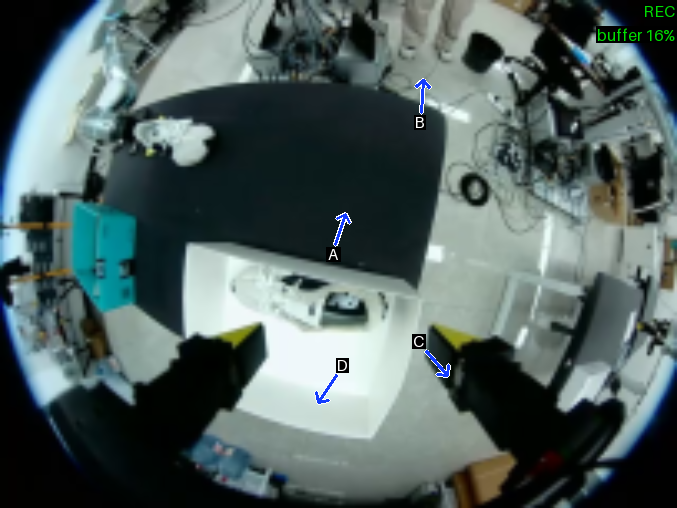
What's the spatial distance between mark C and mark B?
Measured in 3D, the distance from mark C to mark B is 162.8 cm.
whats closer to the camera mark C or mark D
Between mark C and mark D, the one more in the foreground is mark C.
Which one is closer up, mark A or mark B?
Measured from the camera, the closer of mark A and mark B is mark A.
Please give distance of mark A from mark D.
The segment joining mark A and mark D has a length of 40.6 cm.
